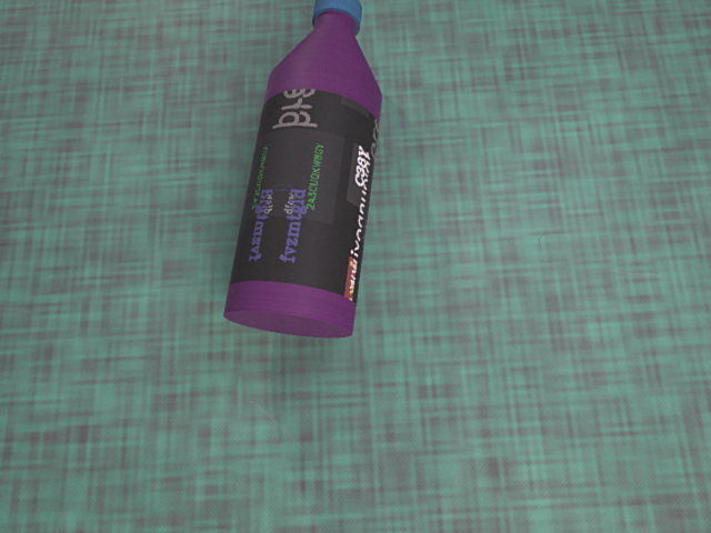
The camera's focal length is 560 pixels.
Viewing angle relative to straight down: 16°
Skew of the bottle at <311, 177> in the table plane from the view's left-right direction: 83°
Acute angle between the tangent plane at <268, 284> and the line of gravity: 78°
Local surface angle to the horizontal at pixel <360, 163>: 57°
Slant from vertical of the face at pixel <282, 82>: 56°
